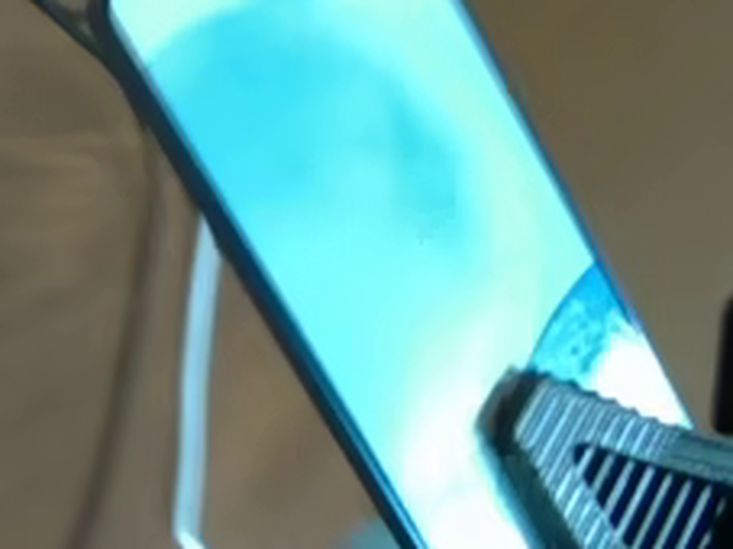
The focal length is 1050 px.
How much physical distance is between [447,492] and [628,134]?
0.763 m

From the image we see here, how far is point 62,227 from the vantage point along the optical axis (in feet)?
1.516

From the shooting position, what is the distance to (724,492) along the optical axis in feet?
0.757

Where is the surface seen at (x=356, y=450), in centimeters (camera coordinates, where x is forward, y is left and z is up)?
(20.3, 0.2, -3.4)

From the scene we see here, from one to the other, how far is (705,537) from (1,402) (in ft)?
1.025

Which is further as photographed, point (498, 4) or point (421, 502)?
point (498, 4)

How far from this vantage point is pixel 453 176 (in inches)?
8.65

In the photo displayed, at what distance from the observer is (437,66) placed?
0.724 feet

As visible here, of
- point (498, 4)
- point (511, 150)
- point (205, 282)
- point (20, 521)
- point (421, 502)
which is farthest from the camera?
point (498, 4)

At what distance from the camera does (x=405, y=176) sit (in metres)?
0.213

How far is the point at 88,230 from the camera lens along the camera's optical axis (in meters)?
0.483

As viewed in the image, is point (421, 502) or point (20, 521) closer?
point (421, 502)

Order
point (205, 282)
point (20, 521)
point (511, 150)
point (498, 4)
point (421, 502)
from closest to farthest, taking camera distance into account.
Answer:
point (421, 502) → point (511, 150) → point (20, 521) → point (205, 282) → point (498, 4)

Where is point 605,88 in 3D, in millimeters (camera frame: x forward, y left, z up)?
(930, -192, 152)

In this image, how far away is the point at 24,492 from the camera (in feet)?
1.542

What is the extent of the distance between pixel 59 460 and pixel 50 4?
0.213 meters

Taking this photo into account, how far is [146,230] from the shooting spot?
0.532m

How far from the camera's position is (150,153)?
522mm

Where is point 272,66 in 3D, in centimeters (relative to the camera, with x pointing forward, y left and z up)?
(20.0, 1.8, 3.9)

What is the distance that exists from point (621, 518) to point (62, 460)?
34.2 cm

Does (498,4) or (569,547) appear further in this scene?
(498,4)

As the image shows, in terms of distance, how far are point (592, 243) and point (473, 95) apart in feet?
0.139

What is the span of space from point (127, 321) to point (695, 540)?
0.358 m
